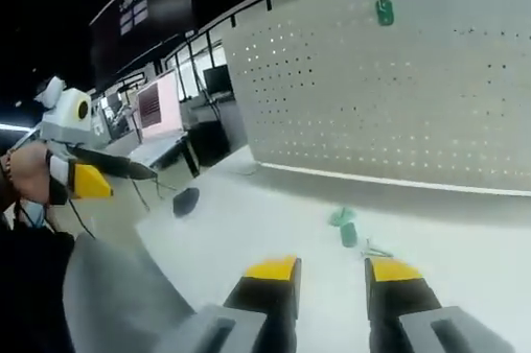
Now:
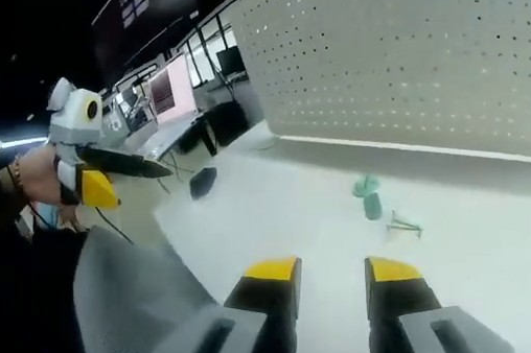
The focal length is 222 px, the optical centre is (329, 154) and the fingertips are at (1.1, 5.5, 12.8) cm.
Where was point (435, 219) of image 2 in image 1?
[408, 247]
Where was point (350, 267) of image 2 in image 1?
[330, 289]
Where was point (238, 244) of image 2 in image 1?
[221, 264]
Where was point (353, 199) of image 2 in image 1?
[330, 228]
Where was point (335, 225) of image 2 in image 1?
[313, 250]
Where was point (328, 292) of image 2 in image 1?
[309, 311]
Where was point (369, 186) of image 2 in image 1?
[346, 216]
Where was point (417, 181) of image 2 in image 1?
[391, 213]
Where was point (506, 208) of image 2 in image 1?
[474, 237]
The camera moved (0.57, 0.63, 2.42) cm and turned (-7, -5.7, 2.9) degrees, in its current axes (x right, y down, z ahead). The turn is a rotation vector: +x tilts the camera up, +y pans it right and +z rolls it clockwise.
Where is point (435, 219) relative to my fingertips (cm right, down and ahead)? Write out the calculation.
In image 1: (408, 247)
Lens distortion: too large to triangulate
Depth ≈ 25.8 cm
Right of the camera ≈ 13.8 cm
Down from the camera ≈ 8.6 cm
From the fingertips = (right, down, depth) - fingertips = (13.8, 8.6, 25.8) - (1.1, 5.5, 12.8) = (12.7, 3.1, 13.0) cm
Would the fingertips close on that exact spot? no
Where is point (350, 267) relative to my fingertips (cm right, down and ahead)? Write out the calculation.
In image 1: (330, 289)
Lens distortion: too large to triangulate
Depth ≈ 23.5 cm
Right of the camera ≈ 2.5 cm
Down from the camera ≈ 13.4 cm
From the fingertips = (right, down, depth) - fingertips = (2.5, 13.4, 23.5) - (1.1, 5.5, 12.8) = (1.4, 7.9, 10.7) cm
Would the fingertips close on that exact spot? no
